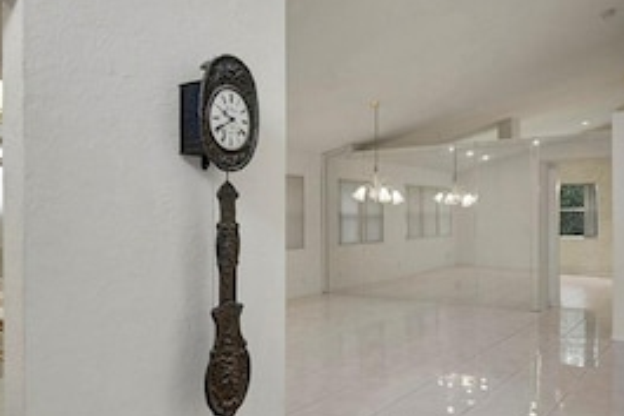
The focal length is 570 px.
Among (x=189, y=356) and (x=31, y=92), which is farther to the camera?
(x=189, y=356)

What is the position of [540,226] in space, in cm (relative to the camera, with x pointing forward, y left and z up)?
(806, -289, -26)

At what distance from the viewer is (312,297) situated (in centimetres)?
877

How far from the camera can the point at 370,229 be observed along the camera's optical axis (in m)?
9.54

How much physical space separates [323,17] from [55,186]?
3845 millimetres

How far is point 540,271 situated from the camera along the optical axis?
7957mm

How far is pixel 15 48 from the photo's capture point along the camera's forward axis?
1.53 m

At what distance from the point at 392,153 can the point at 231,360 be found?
7.29m

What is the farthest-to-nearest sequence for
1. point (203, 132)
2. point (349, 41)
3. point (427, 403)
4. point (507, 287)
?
point (507, 287) → point (349, 41) → point (427, 403) → point (203, 132)

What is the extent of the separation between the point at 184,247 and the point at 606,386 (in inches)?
147

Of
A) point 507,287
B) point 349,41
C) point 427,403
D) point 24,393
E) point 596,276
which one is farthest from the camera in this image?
point 596,276

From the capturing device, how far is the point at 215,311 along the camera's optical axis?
201cm

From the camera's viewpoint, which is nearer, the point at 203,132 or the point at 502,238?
the point at 203,132

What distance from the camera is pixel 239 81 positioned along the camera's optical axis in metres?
2.10

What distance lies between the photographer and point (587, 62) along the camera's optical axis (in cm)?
831

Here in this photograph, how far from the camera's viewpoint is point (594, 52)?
798 cm

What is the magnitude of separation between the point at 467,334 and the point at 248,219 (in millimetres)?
4543

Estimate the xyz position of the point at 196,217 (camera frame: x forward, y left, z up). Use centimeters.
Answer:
(210, 45, -4)

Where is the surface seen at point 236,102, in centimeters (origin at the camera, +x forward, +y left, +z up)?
(210, 29, 39)

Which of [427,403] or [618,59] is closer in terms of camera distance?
[427,403]

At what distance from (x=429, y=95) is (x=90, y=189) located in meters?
6.54

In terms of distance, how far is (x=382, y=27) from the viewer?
5.48m

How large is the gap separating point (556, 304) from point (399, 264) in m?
2.45
